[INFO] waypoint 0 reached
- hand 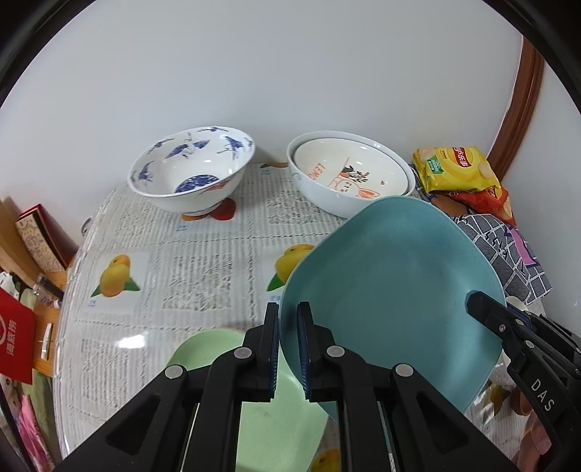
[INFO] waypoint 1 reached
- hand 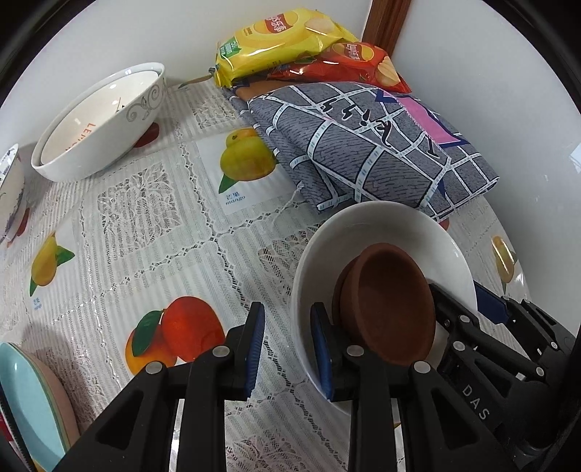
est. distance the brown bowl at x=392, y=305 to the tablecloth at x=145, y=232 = 19 cm.
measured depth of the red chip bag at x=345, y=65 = 22 cm.
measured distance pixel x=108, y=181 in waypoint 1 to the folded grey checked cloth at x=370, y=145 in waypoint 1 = 25 cm.
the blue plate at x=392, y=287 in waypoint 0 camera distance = 14 cm.
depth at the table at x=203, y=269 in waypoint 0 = 25 cm.
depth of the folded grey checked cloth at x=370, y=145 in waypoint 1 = 13 cm.
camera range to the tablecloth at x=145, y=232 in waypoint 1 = 16 cm.
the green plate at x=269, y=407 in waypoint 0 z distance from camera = 16 cm.
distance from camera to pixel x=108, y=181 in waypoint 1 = 17 cm.
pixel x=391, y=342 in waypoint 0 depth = 12 cm.
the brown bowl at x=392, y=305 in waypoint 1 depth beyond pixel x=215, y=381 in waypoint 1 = 6 cm.
